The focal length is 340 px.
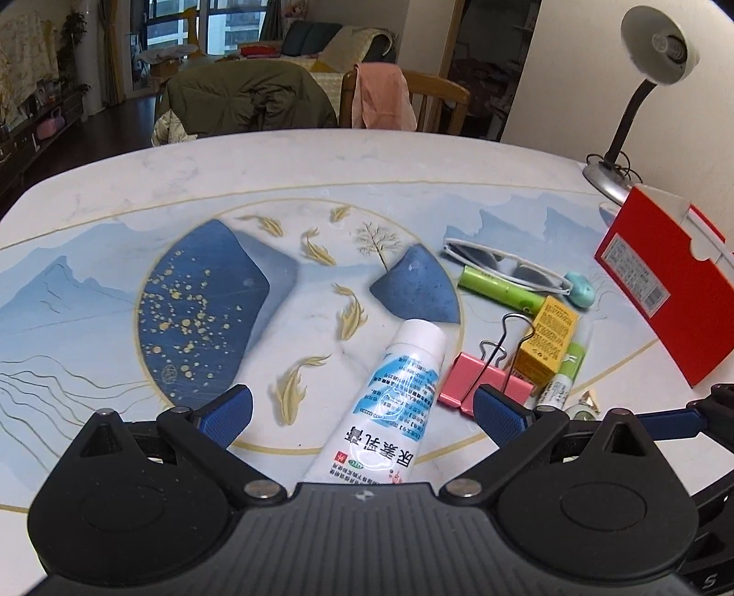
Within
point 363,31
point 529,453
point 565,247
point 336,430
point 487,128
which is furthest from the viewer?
point 487,128

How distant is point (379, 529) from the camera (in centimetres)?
4.9

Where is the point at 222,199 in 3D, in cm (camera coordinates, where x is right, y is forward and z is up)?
(-14.4, 31.8, 10.8)

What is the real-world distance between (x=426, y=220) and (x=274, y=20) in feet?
15.425

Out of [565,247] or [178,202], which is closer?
[178,202]

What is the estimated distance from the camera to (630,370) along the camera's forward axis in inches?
9.38

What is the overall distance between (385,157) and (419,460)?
0.387 meters

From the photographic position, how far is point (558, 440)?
0.080 meters

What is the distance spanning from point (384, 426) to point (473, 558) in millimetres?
123

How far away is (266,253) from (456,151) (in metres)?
0.383

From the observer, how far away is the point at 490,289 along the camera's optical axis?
0.263 m

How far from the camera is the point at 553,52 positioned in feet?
2.514

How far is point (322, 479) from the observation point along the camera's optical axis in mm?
148

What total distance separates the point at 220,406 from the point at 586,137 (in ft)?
3.686

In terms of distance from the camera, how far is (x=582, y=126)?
30.86 inches

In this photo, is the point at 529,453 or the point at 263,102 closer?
the point at 529,453

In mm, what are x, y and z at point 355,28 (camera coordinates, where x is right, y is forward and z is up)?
(-54, 1678, 1777)

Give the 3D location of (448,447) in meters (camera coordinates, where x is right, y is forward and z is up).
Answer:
(0.048, 0.181, -0.081)

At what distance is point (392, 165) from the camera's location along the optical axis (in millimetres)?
418

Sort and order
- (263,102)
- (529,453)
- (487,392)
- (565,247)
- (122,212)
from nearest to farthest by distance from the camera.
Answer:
1. (529,453)
2. (487,392)
3. (122,212)
4. (565,247)
5. (263,102)

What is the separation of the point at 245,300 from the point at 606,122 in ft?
3.439

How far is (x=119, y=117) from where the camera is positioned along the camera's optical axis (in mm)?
2569

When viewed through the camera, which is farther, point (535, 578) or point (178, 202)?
point (178, 202)
